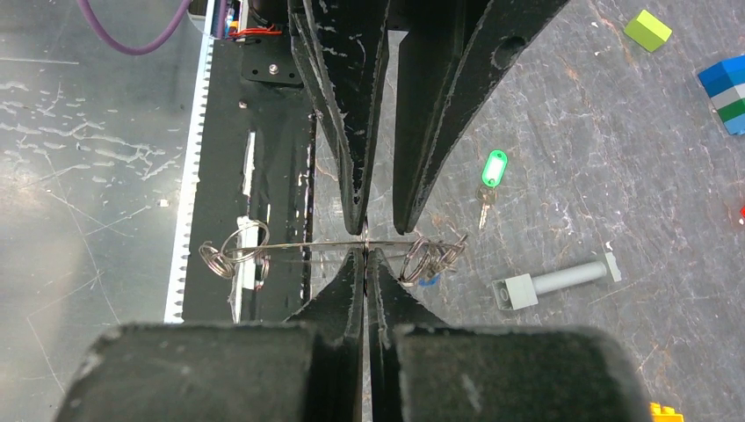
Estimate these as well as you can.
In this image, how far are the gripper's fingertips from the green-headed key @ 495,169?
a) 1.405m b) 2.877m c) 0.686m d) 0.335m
d)
